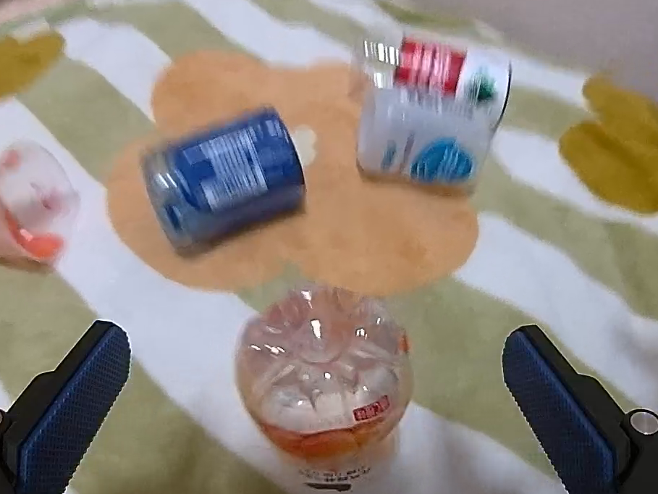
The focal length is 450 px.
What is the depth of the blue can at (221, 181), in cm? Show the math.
Real size ≈ 8.8 cm
Opposite edges: (153, 208), (297, 152)
Size in pixels = √((297 - 153)² + (208 - 152)²) = 155 px
Depth = focal length × real size / size in pixels = 450 × 8.8 / 155 = 25.5 cm
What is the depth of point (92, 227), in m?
0.277
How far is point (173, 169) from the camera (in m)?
0.238
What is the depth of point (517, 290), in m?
0.263
